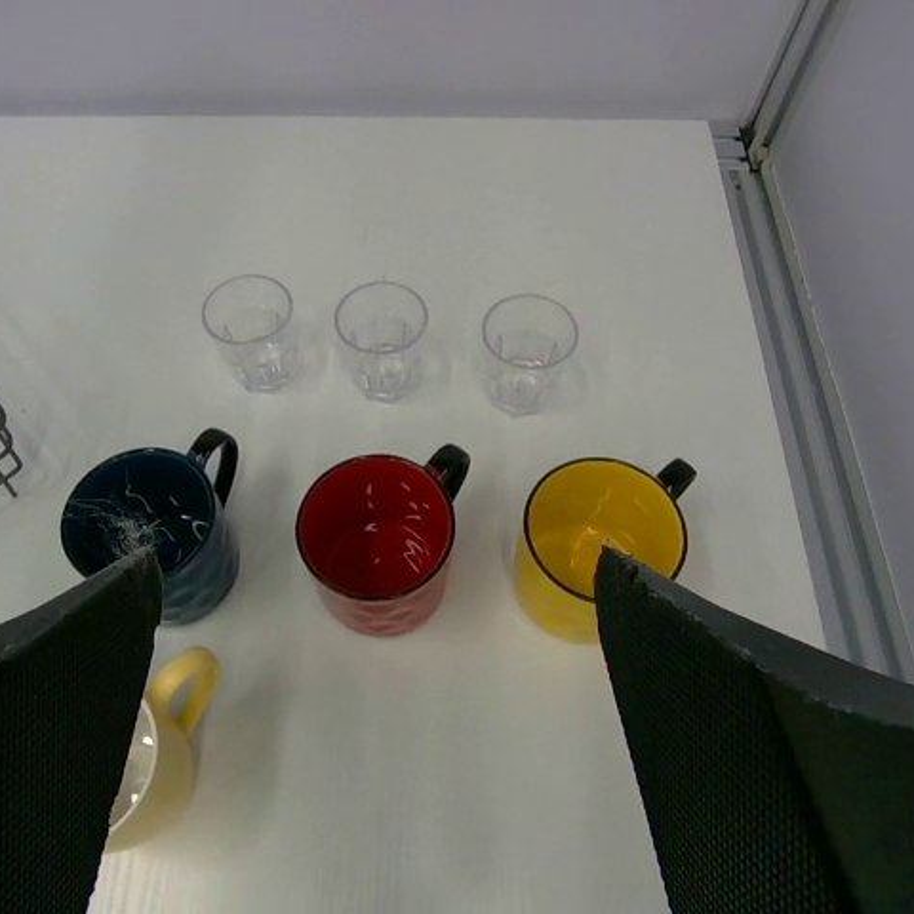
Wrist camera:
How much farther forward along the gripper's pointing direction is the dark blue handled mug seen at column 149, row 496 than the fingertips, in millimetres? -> 206 mm
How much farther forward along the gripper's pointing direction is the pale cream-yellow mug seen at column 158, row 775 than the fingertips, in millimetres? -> 31 mm
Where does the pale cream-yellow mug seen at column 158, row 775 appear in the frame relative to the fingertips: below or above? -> Below
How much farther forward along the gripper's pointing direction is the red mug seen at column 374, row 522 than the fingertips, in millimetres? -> 198 mm
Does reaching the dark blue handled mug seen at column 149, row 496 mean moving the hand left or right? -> Left
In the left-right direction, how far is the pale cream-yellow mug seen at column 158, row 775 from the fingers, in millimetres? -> Left by 101 mm
